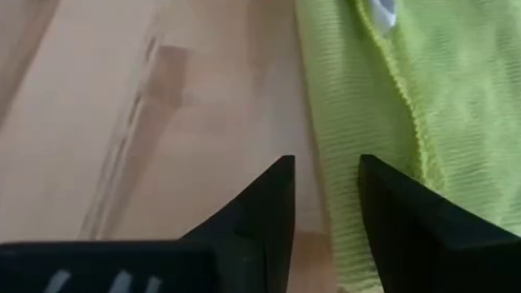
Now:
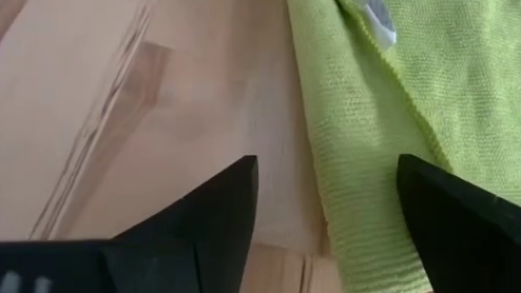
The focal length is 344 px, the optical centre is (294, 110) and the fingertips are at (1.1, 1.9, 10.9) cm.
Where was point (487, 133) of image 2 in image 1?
out of view
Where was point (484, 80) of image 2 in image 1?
[515, 43]
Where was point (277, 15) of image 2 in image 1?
[289, 4]
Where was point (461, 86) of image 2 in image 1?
[490, 53]
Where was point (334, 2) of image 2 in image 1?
out of view
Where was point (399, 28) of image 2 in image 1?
[415, 1]
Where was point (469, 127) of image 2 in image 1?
[504, 94]
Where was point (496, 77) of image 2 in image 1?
out of view
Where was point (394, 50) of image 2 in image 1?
[407, 27]
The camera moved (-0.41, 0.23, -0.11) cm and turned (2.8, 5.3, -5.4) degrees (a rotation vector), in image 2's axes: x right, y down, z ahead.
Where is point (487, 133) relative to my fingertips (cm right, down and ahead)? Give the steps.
Match in image 1: out of view, so can't triangulate
Depth ≈ 14.6 cm
Right of the camera = (x - centre x) × depth / focal length = (487 - 294) × 14.6 / 344 = 8.2 cm
Down from the camera = (y - centre y) × depth / focal length = (133 - 110) × 14.6 / 344 = 1.0 cm
Offset = (right, down, depth) - fingertips = (8.2, 1.0, 14.6) - (1.1, 1.9, 10.9) = (7.1, -0.9, 3.7) cm
Between the fingers? no
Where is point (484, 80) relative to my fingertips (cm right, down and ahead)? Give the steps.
Match in image 1: (515, 43)
Lens distortion: small
With the camera's turn undone = (515, 43) rotated by (-2.8, -5.3, 5.4) degrees = (475, 82)
Disparity in x = 475 - 484 = -9 px, too small to triangulate
Depth ≈ 15.5 cm
Right of the camera = (x - centre x) × depth / focal length = (484 - 294) × 15.5 / 344 = 8.6 cm
Down from the camera = (y - centre y) × depth / focal length = (80 - 110) × 15.5 / 344 = -1.4 cm
Offset = (right, down, depth) - fingertips = (8.6, -1.4, 15.5) - (1.1, 1.9, 10.9) = (7.5, -3.3, 4.6) cm
Between the fingers? no
